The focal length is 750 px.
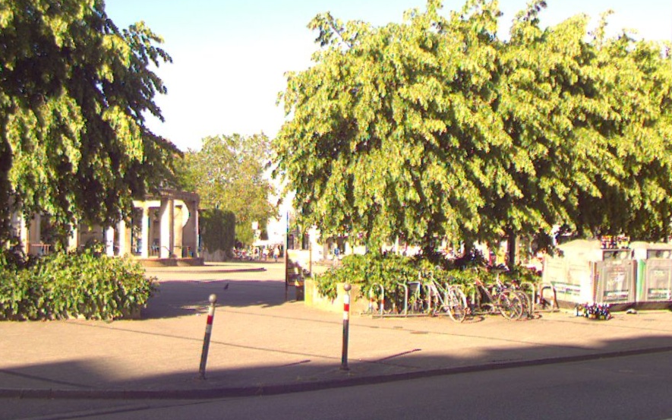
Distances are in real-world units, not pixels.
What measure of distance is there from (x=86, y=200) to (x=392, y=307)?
6788mm

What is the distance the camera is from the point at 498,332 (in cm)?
1327

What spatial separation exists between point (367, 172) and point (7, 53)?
25.3 feet

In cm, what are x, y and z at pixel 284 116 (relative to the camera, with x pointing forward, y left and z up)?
(1869, 131, 223)

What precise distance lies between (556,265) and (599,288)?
3.44 ft

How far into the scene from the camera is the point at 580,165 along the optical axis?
61.9 ft

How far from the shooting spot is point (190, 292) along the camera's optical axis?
18871 mm

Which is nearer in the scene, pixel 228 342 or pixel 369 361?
pixel 369 361

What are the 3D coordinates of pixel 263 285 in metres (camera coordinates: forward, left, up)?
(21.91, 2.18, -2.14)

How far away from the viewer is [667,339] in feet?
44.5

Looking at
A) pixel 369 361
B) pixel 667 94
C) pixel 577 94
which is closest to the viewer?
pixel 369 361

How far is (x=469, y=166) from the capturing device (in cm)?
1657

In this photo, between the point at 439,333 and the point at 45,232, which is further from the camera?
the point at 45,232

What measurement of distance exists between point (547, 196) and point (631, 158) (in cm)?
235

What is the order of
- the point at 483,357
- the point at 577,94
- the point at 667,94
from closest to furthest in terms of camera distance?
the point at 483,357 < the point at 577,94 < the point at 667,94

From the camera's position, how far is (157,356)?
9510 mm

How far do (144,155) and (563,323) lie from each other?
8.67m

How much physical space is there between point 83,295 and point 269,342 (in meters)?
4.45

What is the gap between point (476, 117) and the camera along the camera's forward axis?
16.3 metres

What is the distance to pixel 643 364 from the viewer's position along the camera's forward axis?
418 inches

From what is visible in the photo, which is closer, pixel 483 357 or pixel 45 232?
pixel 483 357

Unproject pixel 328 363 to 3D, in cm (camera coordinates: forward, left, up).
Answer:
(958, 11, -189)

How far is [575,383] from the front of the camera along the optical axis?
8.80 metres
